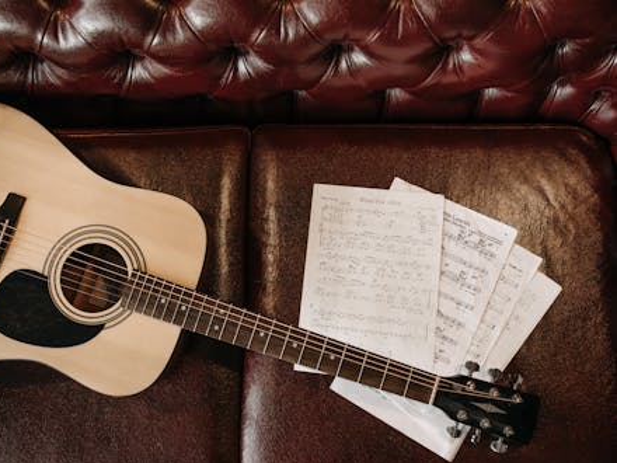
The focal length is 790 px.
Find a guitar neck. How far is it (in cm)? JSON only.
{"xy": [274, 337], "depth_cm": 111.7}
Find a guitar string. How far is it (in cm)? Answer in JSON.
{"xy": [276, 323], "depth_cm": 112.0}
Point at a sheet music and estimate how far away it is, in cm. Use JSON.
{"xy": [464, 277], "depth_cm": 120.2}
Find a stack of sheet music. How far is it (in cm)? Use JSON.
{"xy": [417, 291], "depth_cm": 120.1}
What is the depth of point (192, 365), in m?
1.191
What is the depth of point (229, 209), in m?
1.229
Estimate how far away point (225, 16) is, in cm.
110.4
